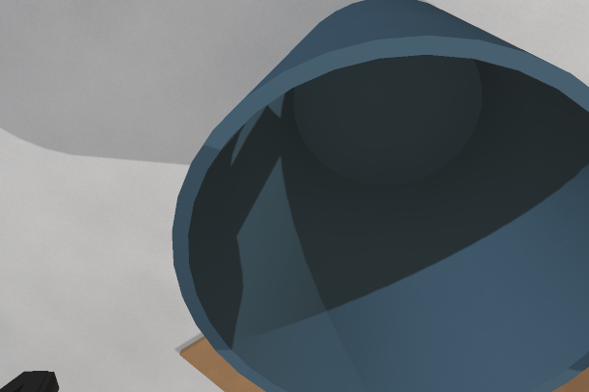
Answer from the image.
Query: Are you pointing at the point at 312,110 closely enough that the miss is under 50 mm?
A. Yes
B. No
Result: A
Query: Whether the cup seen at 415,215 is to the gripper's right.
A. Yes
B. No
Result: A
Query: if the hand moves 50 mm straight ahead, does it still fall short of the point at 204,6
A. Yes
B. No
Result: A
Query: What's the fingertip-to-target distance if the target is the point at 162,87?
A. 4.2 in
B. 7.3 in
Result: A
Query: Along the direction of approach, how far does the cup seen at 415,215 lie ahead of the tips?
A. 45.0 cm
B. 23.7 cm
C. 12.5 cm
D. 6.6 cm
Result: D
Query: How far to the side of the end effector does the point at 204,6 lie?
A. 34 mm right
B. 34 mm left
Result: B
